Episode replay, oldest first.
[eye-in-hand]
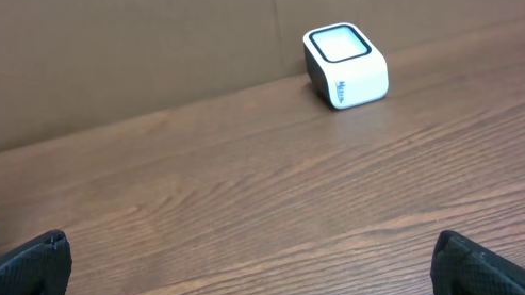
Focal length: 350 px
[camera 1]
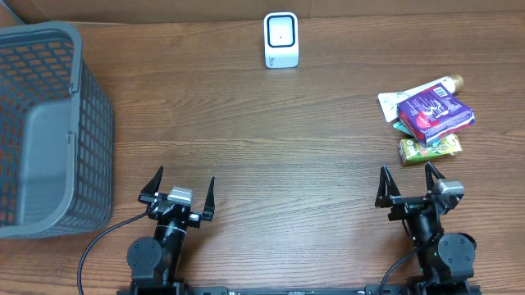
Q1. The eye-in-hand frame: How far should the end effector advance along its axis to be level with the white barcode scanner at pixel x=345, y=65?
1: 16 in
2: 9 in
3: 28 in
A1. 1

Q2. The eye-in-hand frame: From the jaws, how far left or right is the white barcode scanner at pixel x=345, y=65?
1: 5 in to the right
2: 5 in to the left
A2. 1

